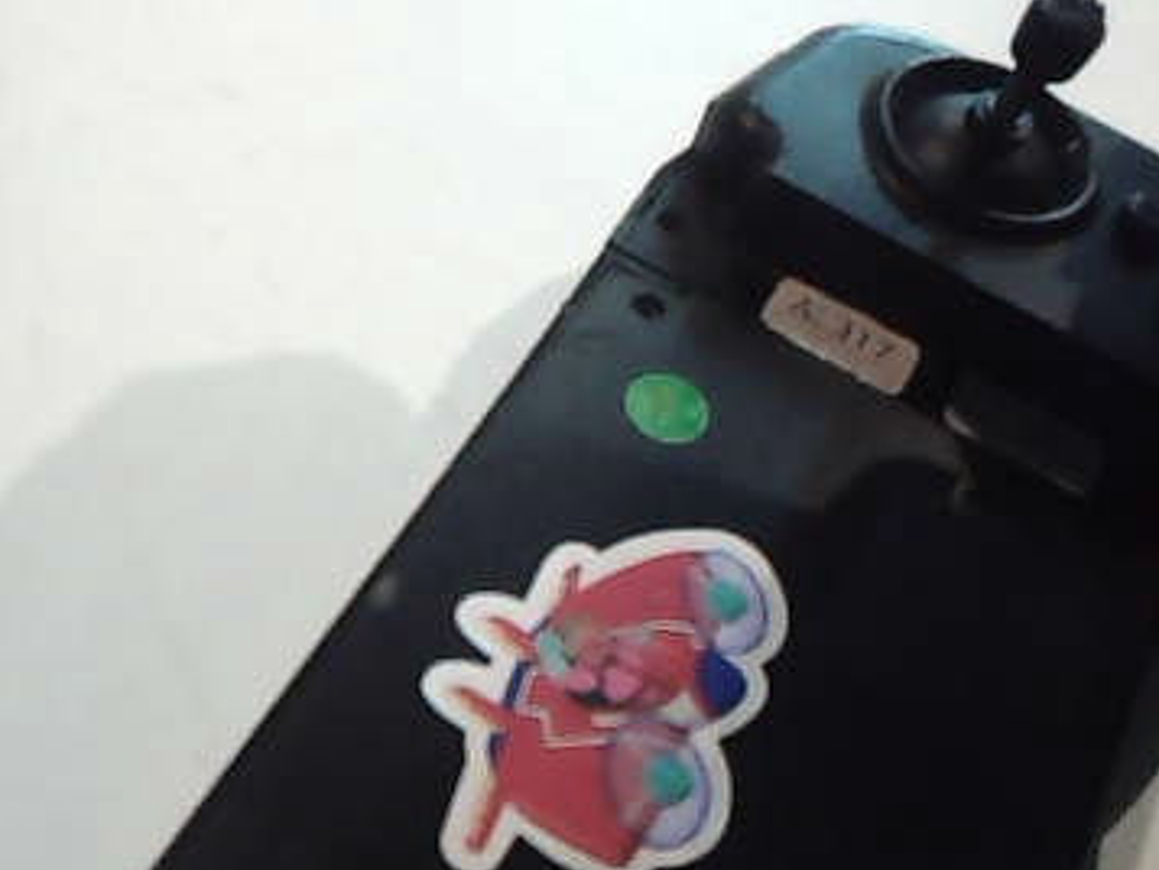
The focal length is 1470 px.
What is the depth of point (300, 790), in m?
0.142
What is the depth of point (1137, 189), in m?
0.192
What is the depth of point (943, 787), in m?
0.156
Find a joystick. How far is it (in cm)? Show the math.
Location: (975, 141)
Edges: (878, 104), (1073, 113)
Size in the image = √((1073 - 878)² + (113 - 104)²) = 195 px
Real size ≈ 2.6 cm
Depth = focal length · real size / size in the image = 1470 · 2.6 / 195 = 19.6 cm
